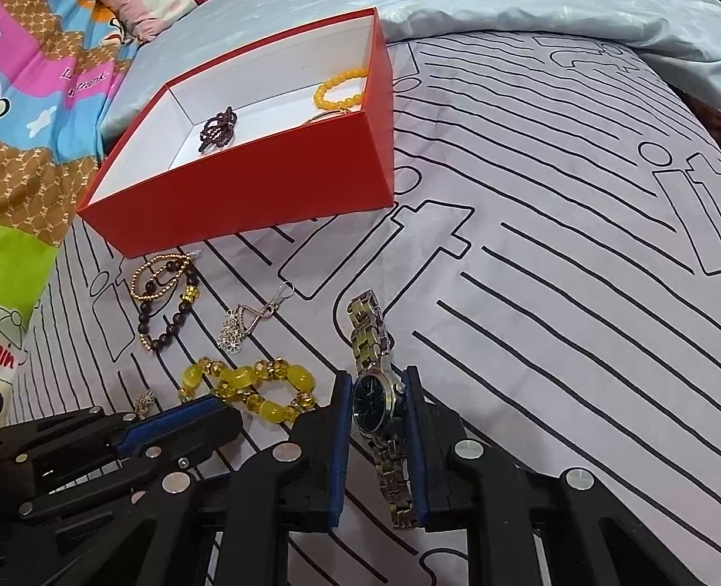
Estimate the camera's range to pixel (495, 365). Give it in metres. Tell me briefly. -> Around 0.148 metres.
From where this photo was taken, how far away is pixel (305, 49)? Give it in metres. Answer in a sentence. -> That's 0.275 metres.
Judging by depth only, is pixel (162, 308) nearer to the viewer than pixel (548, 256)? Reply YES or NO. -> NO.
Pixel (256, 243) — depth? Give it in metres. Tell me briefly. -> 0.222 metres.
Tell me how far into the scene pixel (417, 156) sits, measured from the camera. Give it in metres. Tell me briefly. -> About 0.219 metres from the camera.
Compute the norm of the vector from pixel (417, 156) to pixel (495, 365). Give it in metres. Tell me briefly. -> 0.140 metres
